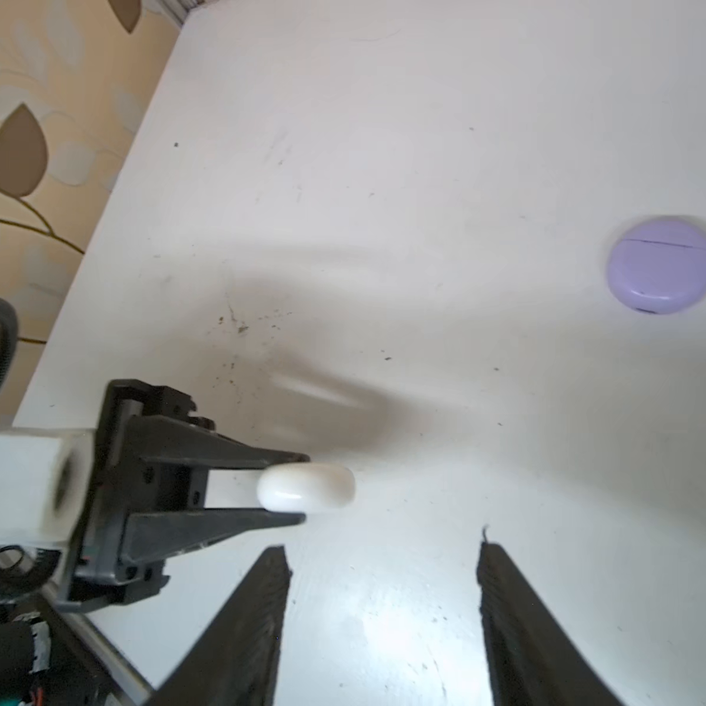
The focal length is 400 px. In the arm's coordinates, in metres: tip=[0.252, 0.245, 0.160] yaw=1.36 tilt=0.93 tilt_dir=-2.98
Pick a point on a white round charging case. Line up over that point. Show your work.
White round charging case: at (305, 487)
Going straight down, the gripper lands at: (494, 533)
Error right in the picture ≈ -0.070 m
Error up in the picture ≈ 0.021 m
Picture right, in the arm's axes = (cos(yaw), sin(yaw)) = (cos(1.36), sin(1.36)) = (0.209, 0.978)
Picture up, in the arm's axes = (-sin(yaw), cos(yaw)) = (-0.978, 0.209)
Move = error right × picture right + error up × picture up = -0.070 × (0.209, 0.978) + 0.021 × (-0.978, 0.209) = (-0.035, -0.064) m
Target = tip + move = (0.252, 0.245) + (-0.035, -0.064) = (0.217, 0.181) m
Length of the move = √((-0.035)² + (-0.064)²) = 0.073 m
Lined up already (within 0.02 m)? 0.073 ≥ 0.02, so no
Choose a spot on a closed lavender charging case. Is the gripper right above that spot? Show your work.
Closed lavender charging case: at (661, 263)
Going straight down, the gripper lands at: (494, 533)
Error right in the picture ≈ 0.103 m
Error up in the picture ≈ 0.121 m
Picture right, in the arm's axes = (cos(yaw), sin(yaw)) = (cos(1.36), sin(1.36)) = (0.209, 0.978)
Picture up, in the arm's axes = (-sin(yaw), cos(yaw)) = (-0.978, 0.209)
Move = error right × picture right + error up × picture up = 0.103 × (0.209, 0.978) + 0.121 × (-0.978, 0.209) = (-0.097, 0.126) m
Target = tip + move = (0.252, 0.245) + (-0.097, 0.126) = (0.155, 0.371) m
Length of the move = √((-0.097)² + 0.126²) = 0.159 m
Lined up (within 0.02 m)? 0.159 ≥ 0.02, so no
